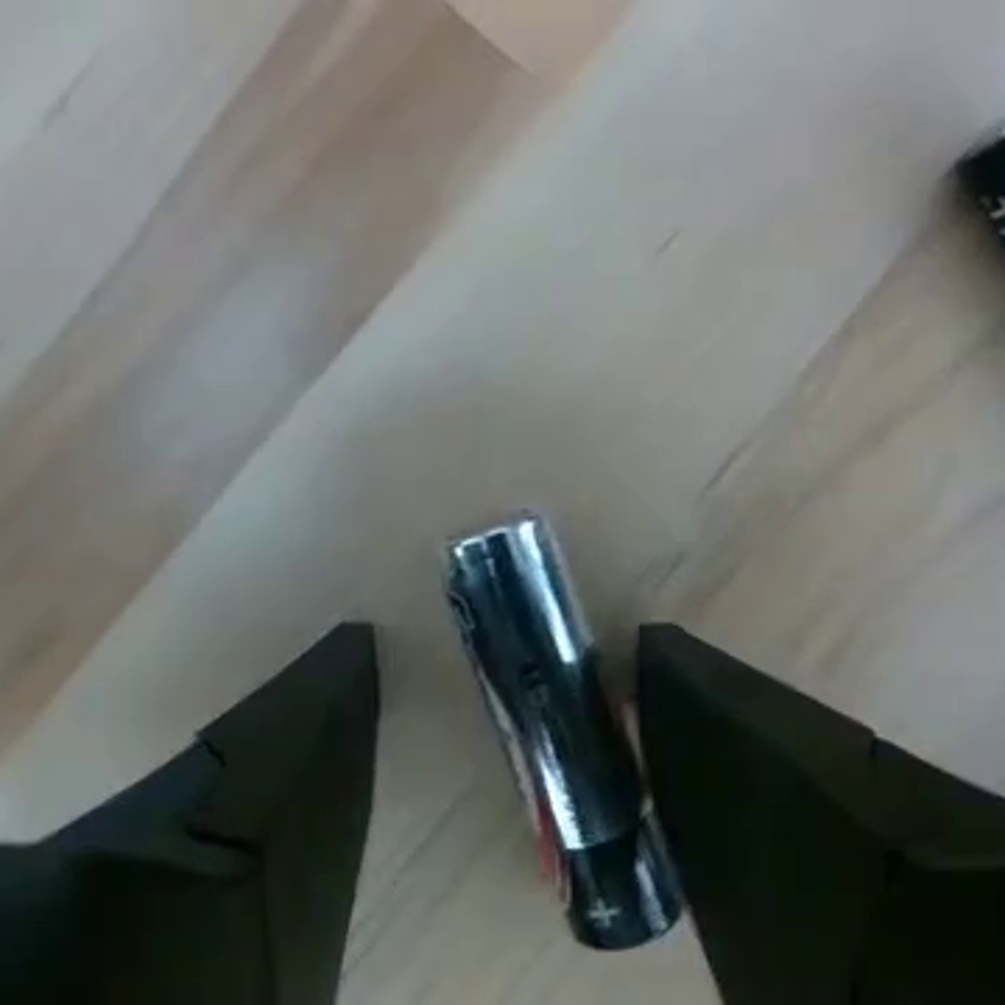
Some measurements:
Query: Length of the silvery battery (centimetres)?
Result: 4.6
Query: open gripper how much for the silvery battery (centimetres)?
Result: 1.1
